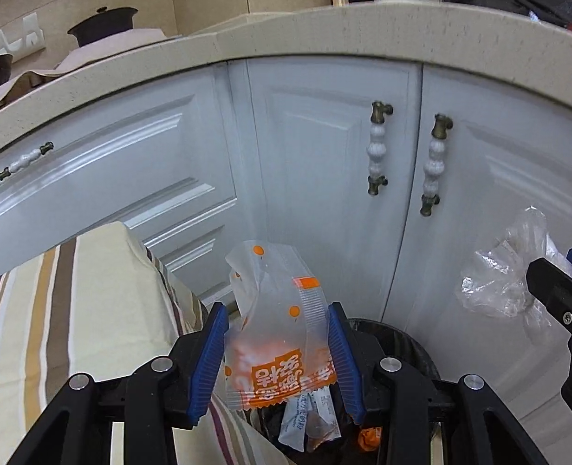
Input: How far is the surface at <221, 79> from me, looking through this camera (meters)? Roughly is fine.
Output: About 0.53 meters
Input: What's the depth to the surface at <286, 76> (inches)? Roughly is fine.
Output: About 16 inches
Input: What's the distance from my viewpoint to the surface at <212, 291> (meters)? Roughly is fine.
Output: About 0.78 meters
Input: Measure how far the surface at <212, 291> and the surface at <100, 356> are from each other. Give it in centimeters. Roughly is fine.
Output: About 60 centimeters
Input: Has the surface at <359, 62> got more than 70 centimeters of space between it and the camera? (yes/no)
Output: No
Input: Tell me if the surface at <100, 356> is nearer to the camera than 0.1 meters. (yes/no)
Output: No
